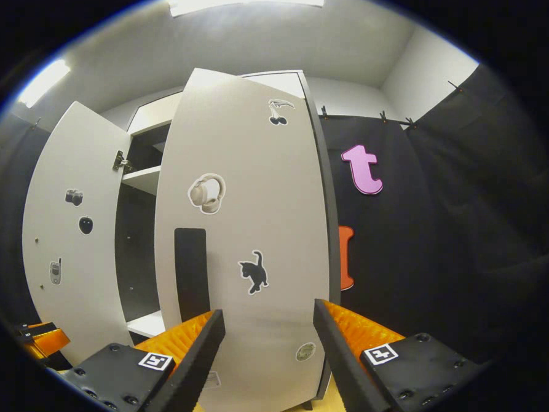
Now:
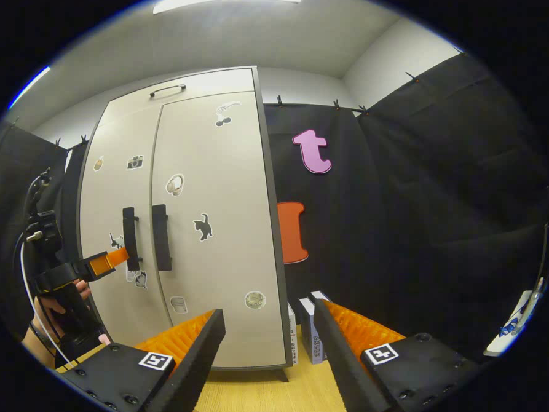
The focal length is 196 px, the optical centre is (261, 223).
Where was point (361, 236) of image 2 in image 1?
[410, 263]
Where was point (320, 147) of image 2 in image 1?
[370, 165]
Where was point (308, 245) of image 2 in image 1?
[355, 272]
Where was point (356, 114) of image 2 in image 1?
[404, 127]
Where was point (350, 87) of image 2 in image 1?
[391, 97]
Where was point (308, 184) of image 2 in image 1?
[359, 206]
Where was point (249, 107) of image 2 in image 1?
[302, 114]
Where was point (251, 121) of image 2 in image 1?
[304, 129]
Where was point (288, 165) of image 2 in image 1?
[338, 183]
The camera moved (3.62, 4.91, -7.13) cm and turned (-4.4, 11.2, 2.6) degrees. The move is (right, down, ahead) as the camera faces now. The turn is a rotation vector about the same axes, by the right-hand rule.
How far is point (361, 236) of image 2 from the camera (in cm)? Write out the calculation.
Same point in image 1: (410, 263)
Lens distortion: too large to triangulate
Depth ≈ 88.9 cm
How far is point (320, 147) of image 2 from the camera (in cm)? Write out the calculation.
Same point in image 1: (370, 165)
Lens distortion: too large to triangulate
Depth ≈ 92.2 cm
